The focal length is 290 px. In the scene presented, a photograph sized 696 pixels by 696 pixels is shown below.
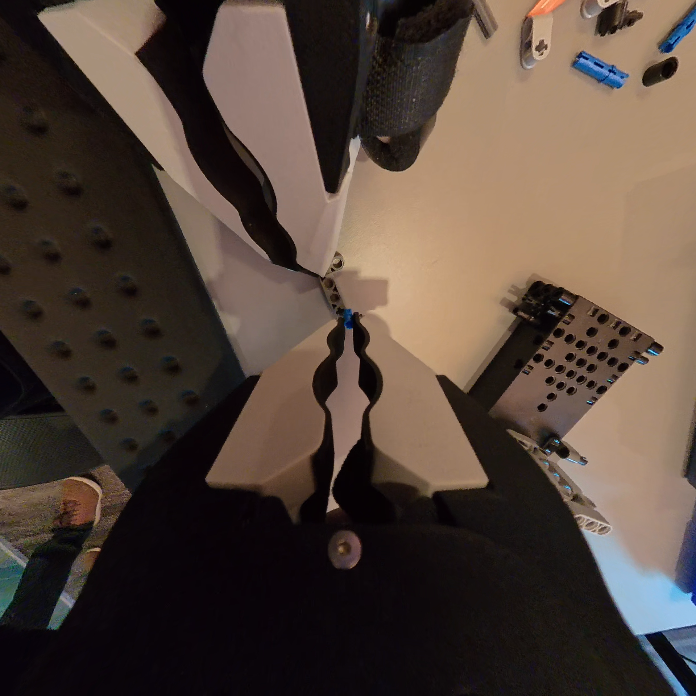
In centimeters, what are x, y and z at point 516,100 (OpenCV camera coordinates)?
(7.5, -11.1, 13.1)

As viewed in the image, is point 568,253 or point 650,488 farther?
point 650,488

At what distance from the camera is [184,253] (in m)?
0.145

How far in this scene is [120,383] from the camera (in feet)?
0.514

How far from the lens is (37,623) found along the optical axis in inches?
38.43

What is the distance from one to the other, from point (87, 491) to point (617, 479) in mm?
1613

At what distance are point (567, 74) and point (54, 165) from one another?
0.219m

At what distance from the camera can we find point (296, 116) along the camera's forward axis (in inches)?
2.65

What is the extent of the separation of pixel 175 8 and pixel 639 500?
39.5cm

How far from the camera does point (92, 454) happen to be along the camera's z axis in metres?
0.305

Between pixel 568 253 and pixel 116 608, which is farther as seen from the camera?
pixel 568 253

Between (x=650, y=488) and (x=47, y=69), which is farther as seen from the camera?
(x=650, y=488)

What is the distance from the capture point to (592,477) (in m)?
0.232

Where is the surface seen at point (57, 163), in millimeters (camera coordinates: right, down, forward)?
(-116, -73, 116)

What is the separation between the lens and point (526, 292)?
0.551 ft

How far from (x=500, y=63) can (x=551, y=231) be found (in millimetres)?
79

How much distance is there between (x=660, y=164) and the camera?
14.4cm
